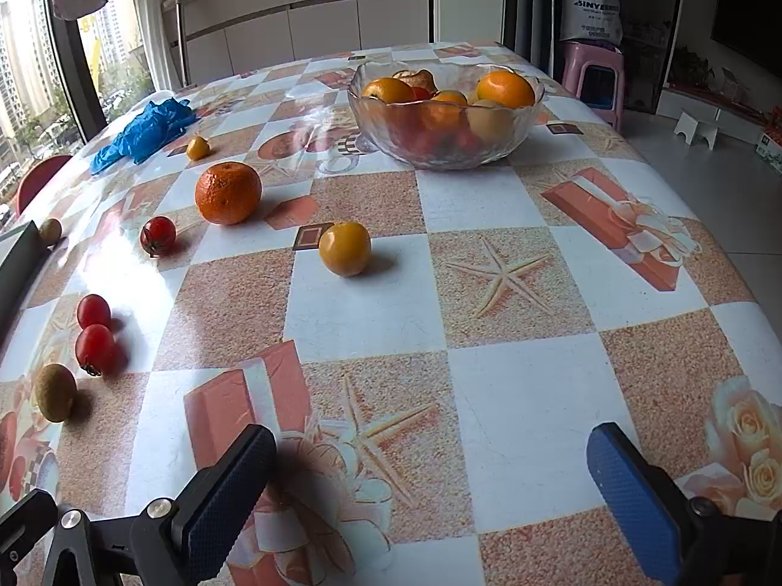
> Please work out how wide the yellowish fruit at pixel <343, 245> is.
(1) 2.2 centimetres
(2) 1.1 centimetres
1
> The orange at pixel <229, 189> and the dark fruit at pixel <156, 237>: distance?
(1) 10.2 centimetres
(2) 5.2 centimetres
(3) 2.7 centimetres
2
